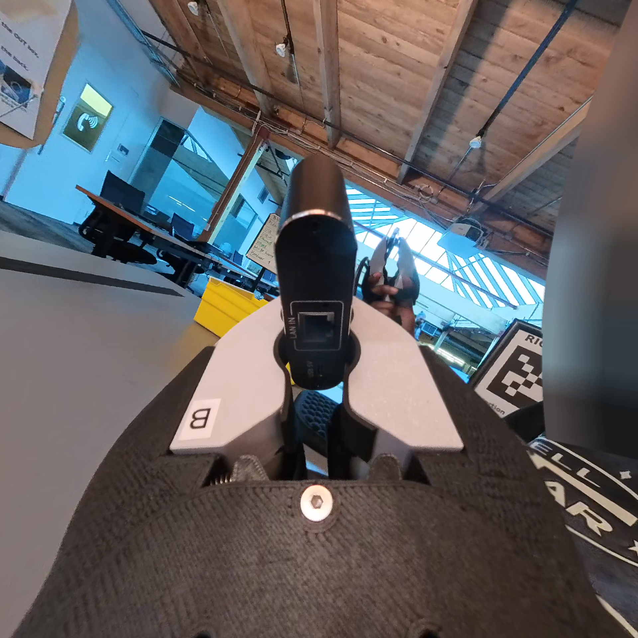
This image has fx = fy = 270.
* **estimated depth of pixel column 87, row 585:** 0.04 m.
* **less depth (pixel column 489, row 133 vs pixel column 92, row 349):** Pixel column 92, row 349.
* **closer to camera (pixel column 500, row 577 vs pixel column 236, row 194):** Pixel column 500, row 577.
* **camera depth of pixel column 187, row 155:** 4.98 m.
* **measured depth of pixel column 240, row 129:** 4.61 m.
